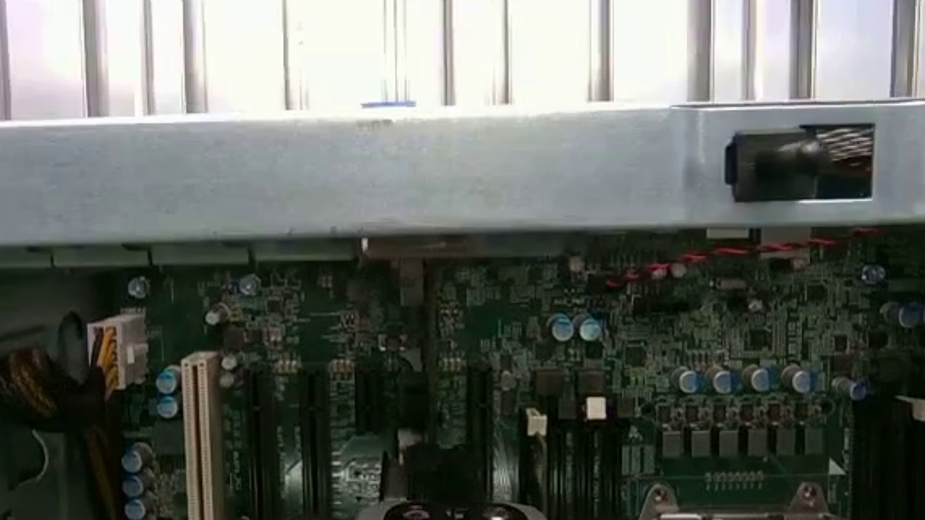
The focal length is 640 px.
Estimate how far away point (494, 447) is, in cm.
23.7
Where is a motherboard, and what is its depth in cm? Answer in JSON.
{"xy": [674, 383], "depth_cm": 23.2}
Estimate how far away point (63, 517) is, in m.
0.214
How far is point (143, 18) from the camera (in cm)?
24.9
